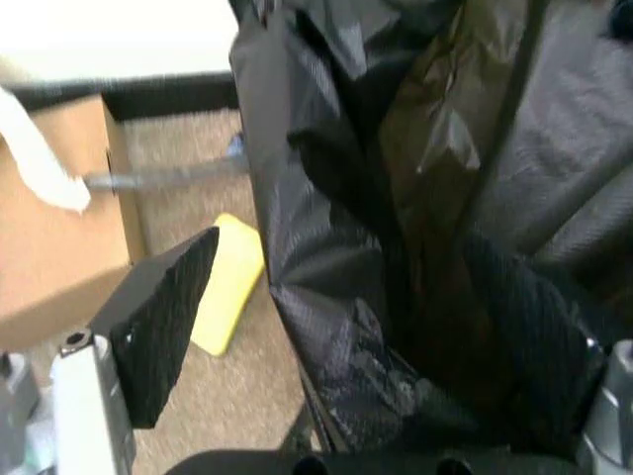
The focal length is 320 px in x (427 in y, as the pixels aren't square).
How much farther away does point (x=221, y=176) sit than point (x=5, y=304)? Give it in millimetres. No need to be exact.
132

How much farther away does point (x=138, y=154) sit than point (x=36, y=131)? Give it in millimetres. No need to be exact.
113

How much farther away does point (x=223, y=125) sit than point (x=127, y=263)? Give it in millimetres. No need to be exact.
137

